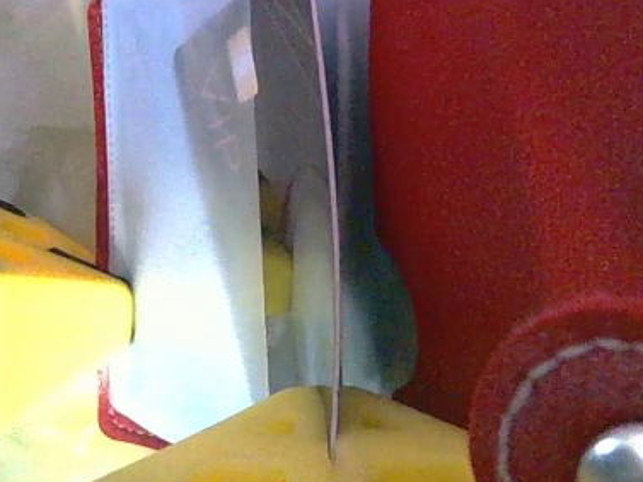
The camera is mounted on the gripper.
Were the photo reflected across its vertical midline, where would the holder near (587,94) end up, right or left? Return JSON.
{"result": "left"}

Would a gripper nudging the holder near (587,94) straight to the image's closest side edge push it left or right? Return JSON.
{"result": "right"}

